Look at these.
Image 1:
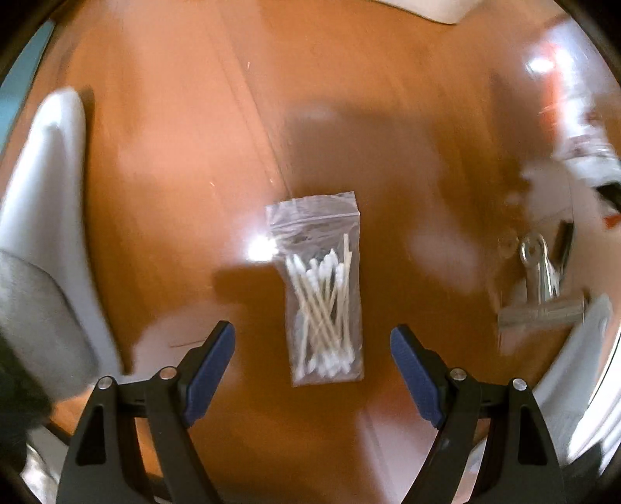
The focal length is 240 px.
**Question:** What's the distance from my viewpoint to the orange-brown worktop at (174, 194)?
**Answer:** 115 mm.

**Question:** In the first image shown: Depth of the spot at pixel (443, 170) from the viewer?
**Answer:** 111 mm.

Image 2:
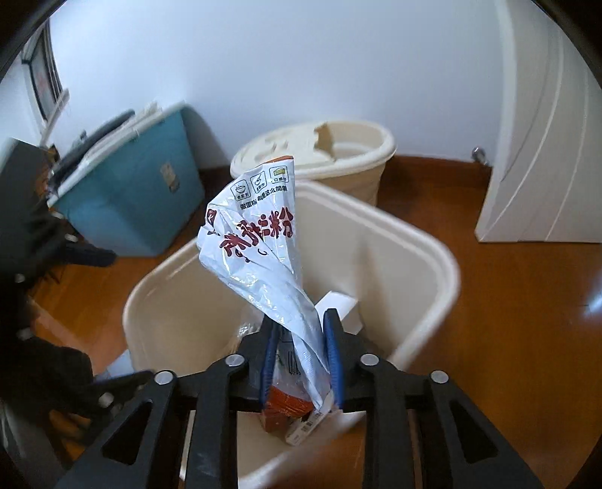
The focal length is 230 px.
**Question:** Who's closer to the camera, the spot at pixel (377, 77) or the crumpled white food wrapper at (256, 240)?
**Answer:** The crumpled white food wrapper at (256, 240).

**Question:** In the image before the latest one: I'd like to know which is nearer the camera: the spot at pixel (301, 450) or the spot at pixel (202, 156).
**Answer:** The spot at pixel (202, 156).

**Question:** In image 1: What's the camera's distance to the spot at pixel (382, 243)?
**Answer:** 119 mm.

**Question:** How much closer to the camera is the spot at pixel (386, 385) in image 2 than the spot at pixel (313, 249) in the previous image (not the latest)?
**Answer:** 57 mm.

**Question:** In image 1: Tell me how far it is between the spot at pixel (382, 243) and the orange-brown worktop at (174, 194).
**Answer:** 116 mm.

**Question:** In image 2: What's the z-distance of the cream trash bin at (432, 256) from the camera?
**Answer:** 145 mm.

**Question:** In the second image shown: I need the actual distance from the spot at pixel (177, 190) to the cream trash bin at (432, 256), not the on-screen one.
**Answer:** 779 mm.

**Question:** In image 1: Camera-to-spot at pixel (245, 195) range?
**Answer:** 115 mm.

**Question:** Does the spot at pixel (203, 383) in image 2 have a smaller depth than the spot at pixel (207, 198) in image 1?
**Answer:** Yes.

